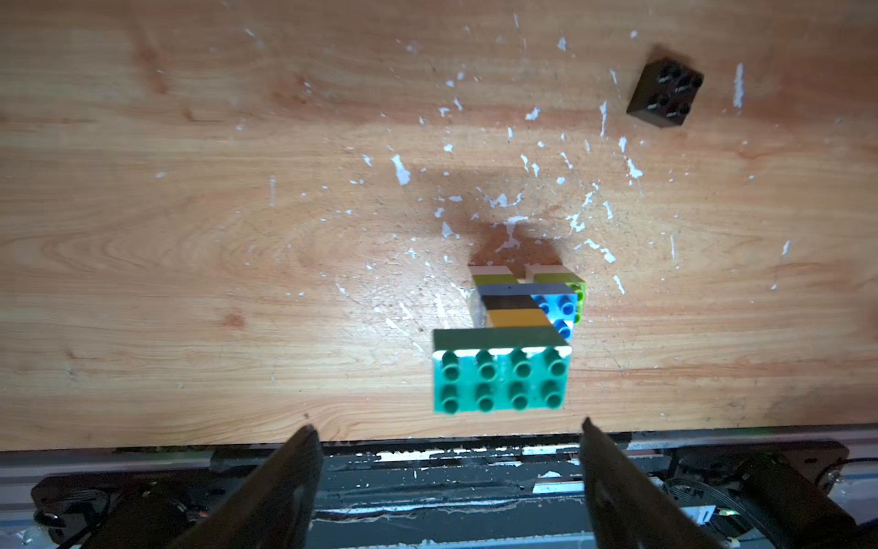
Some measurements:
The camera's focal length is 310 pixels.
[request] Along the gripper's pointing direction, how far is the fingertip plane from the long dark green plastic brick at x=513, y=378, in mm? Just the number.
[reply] 42
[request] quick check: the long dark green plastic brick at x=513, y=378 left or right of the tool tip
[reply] right
